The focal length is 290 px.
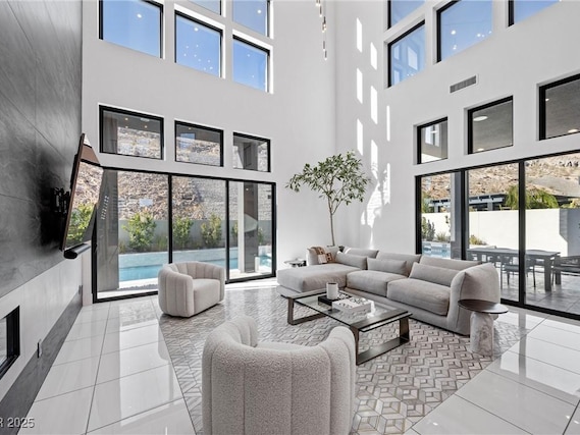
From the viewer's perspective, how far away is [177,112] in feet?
18.6

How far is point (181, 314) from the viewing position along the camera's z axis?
13.3 feet

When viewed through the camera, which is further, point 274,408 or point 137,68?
point 137,68

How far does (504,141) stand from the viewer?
4.64 m

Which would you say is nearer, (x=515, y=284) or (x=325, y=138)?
(x=515, y=284)

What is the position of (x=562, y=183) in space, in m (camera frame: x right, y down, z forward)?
(3.97, -0.49, 3.99)

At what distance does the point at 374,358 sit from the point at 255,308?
7.19 ft

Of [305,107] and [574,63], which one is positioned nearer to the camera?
[574,63]

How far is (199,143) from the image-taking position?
19.6 ft

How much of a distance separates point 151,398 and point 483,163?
560 cm

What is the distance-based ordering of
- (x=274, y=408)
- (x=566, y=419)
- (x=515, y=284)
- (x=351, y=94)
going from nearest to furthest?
(x=274, y=408)
(x=566, y=419)
(x=515, y=284)
(x=351, y=94)

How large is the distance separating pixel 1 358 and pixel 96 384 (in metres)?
0.91

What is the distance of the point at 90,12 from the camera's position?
4845mm

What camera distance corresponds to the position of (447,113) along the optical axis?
5305 millimetres

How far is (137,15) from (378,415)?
7.11 metres

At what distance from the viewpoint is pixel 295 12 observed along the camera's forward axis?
7.10m

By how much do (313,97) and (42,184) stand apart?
6347 mm

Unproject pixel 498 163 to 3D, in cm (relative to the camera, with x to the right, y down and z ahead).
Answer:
(349, -90, 462)

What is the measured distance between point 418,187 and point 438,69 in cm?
232

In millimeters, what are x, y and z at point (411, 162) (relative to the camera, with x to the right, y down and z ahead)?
(2581, -1165, 5955)

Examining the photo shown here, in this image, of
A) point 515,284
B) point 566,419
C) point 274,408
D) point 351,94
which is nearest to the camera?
point 274,408

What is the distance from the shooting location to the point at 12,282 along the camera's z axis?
6.13 feet

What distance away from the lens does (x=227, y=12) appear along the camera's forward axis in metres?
6.19
